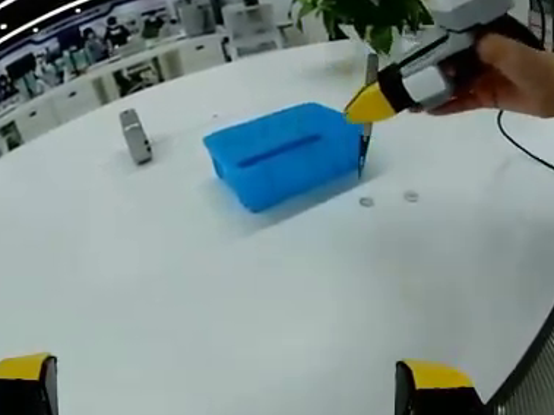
- range to point x=25, y=200: 436 millimetres
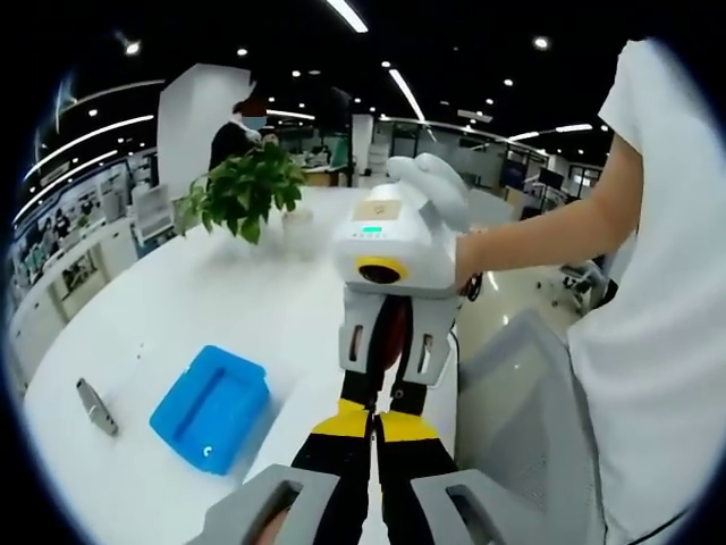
- range to point x=405, y=369: 149 millimetres
